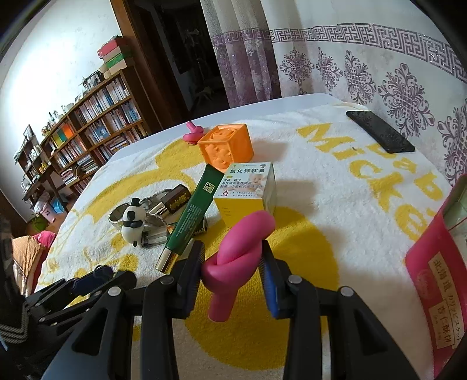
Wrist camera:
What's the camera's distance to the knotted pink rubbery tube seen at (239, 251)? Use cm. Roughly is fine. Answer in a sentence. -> Measured from the camera, the knotted pink rubbery tube seen at (239, 251) is 9 centimeters away.
